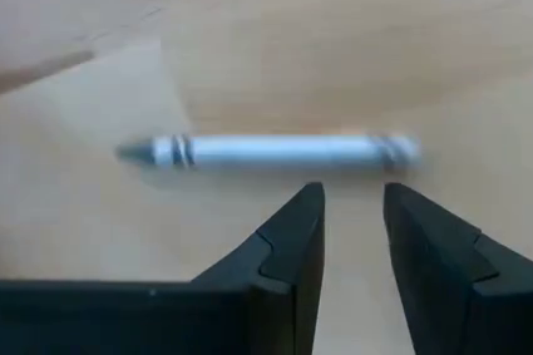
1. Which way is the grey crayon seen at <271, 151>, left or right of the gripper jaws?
From what I can see, left.
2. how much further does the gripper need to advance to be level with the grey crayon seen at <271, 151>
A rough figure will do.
Approx. 2 cm.
